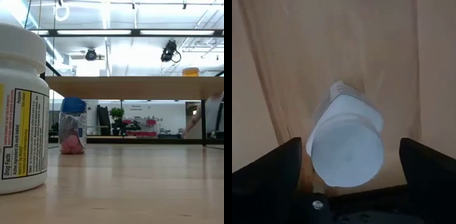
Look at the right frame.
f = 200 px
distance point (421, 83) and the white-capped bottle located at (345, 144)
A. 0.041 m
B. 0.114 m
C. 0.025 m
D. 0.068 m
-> B
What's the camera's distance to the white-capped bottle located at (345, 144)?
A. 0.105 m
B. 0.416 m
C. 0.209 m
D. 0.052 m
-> A
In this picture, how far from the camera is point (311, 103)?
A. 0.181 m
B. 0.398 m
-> A
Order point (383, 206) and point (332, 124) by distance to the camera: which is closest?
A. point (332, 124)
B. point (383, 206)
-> A
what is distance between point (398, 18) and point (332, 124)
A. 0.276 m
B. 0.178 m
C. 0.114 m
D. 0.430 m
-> C
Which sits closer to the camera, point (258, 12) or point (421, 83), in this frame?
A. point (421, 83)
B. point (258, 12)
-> B
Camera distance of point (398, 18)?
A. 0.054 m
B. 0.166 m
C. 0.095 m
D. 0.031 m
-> B
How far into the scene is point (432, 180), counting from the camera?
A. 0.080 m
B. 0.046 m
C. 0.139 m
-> A
